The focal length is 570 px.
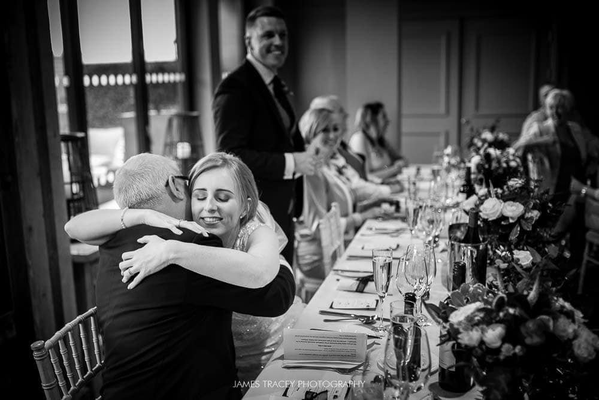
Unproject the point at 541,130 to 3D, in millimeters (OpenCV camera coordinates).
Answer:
(2113, -603, 4969)

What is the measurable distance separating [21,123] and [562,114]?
12.7 ft

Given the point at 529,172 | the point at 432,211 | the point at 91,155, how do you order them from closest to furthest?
the point at 432,211
the point at 91,155
the point at 529,172

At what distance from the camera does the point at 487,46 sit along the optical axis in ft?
26.7

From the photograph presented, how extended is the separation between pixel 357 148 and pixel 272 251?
378 centimetres

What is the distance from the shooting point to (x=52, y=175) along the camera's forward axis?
107 inches

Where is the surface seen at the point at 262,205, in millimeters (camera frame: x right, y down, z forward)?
(-136, 21, 2102)

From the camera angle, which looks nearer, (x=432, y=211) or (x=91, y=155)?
(x=432, y=211)

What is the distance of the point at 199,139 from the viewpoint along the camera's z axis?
4523mm

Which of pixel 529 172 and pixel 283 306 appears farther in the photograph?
pixel 529 172

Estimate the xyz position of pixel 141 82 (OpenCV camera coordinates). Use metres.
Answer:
(-1.23, -0.91, 4.41)

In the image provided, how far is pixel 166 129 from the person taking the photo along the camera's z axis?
451 cm

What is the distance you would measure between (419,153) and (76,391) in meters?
7.44

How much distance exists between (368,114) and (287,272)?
3.89 m

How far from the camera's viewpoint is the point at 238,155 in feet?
9.46

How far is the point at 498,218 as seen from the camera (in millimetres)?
1905

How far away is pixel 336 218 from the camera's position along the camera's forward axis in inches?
118

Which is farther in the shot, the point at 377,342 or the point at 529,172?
the point at 529,172

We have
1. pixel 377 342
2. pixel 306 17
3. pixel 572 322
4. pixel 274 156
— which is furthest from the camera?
pixel 306 17

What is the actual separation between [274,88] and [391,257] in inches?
66.4

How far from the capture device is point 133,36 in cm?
434

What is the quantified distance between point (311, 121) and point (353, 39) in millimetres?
3010

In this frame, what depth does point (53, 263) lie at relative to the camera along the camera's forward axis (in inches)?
109
